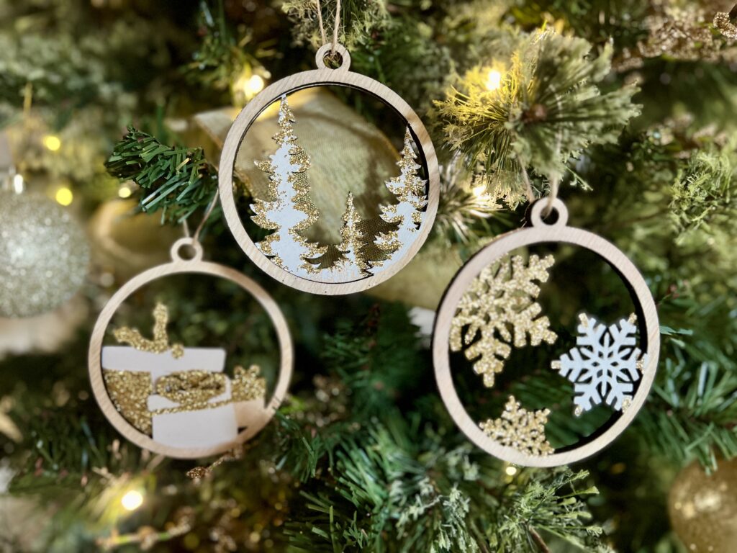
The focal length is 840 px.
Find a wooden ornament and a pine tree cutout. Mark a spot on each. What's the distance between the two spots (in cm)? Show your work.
Wooden ornament: pixel (539, 327), depth ~ 29.8 cm
Pine tree cutout: pixel (286, 201), depth ~ 29.5 cm
Gap in the image plane ~ 9.9 cm
Depth gap = 29.8 - 29.5 = 0.3 cm
Straight-line distance = sqrt(gap in the image plane**2 + depth gap**2) = sqrt(9.9**2 + 0.3**2) = 9.9 cm
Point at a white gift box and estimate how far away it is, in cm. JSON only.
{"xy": [180, 421], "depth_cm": 33.1}
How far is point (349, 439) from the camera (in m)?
0.332
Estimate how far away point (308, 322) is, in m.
0.418
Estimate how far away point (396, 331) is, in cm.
35.9
